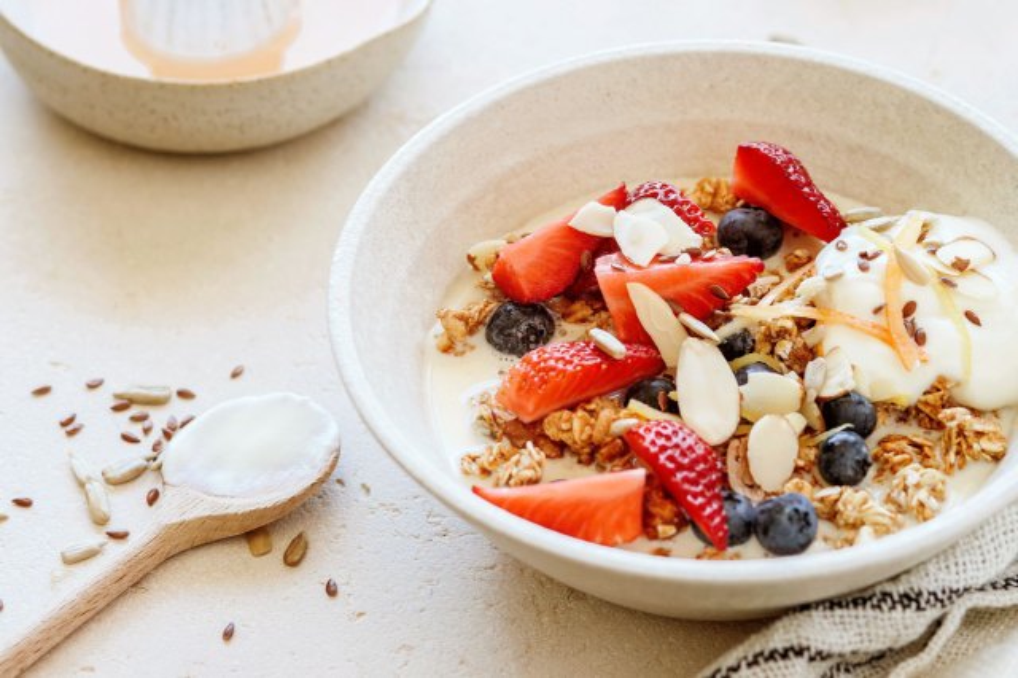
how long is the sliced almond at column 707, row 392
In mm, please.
Roughly 22 mm.
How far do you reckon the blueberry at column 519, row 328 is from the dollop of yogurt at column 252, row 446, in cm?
Around 6.4 cm.
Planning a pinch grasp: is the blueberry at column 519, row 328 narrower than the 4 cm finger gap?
Yes.
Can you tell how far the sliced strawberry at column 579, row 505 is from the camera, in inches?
Looks like 14.6 in.
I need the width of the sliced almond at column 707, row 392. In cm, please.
Just about 1.2 cm.
